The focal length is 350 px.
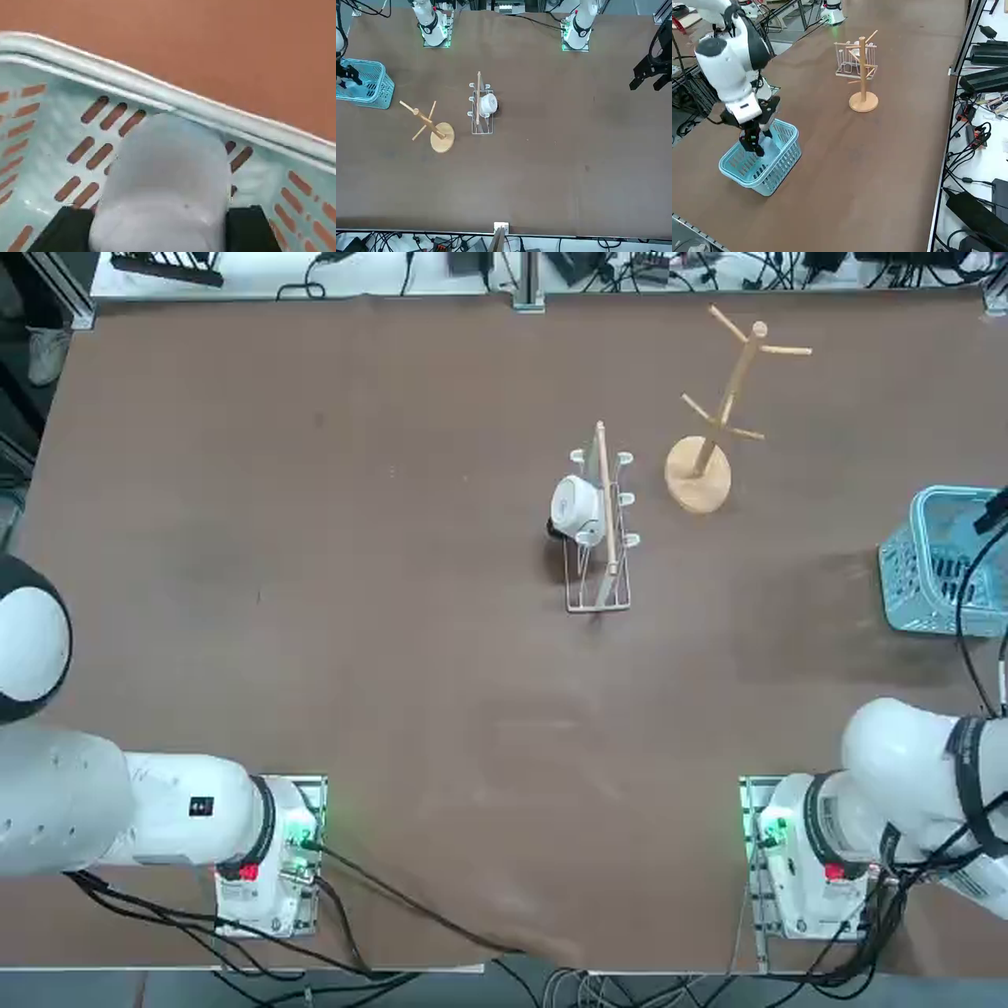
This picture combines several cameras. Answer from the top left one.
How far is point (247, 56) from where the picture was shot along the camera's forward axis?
1.058ft

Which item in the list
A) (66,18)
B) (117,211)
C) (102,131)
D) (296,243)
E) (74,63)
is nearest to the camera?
(117,211)

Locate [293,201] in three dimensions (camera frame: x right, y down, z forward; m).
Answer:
(0.111, 0.066, 0.306)

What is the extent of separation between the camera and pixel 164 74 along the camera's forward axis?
1.067ft

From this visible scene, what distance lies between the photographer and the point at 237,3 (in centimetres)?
31.2

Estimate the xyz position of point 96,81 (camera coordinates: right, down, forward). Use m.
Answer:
(-0.036, -0.022, 0.176)

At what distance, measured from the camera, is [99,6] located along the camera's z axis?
0.312 meters

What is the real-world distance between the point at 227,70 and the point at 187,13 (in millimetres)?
65

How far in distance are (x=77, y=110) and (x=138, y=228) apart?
0.227m

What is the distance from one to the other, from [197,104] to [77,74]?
0.063 metres

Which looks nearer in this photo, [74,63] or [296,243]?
[74,63]

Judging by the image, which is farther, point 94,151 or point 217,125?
point 94,151

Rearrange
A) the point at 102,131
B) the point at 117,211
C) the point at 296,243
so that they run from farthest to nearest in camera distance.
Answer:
the point at 102,131 → the point at 296,243 → the point at 117,211

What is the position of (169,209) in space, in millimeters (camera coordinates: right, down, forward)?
(1, 28, 118)

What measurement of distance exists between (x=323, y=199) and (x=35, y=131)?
252 mm

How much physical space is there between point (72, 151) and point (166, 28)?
146 mm

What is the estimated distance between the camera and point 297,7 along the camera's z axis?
1.028 ft

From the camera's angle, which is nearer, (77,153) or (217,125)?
(217,125)

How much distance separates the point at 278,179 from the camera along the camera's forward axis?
0.342m

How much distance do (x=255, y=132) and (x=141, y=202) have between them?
8.7 cm

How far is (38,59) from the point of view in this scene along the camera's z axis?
0.172 meters

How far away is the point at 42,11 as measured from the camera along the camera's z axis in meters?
0.312

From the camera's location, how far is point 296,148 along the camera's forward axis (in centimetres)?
18.3
